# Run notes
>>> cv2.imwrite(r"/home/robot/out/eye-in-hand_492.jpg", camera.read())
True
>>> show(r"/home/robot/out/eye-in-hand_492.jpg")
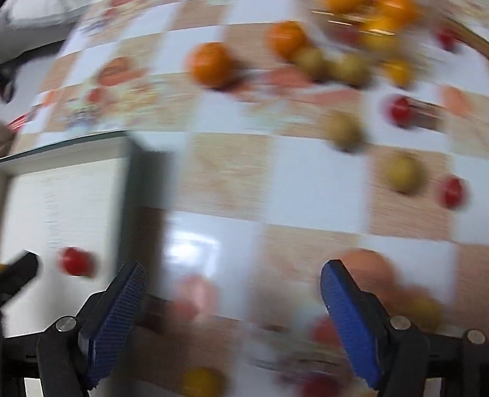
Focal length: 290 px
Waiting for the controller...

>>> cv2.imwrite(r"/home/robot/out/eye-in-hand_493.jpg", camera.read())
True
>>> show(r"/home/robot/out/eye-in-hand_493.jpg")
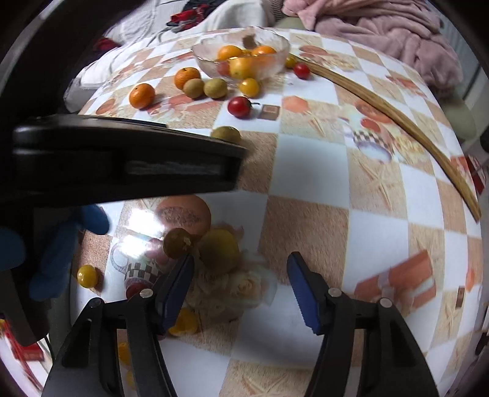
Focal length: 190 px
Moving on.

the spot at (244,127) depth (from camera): 17 centimeters
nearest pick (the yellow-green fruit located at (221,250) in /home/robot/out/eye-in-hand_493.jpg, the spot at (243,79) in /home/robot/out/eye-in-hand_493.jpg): the yellow-green fruit located at (221,250) in /home/robot/out/eye-in-hand_493.jpg
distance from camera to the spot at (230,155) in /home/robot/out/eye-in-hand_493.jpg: 7 centimeters
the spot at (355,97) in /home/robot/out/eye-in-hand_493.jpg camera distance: 17 centimeters
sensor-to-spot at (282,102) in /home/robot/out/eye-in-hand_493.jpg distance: 18 centimeters
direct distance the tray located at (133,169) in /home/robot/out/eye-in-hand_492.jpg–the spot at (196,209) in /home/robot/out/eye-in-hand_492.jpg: 5 centimeters
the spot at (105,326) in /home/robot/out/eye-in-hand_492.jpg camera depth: 7 centimeters
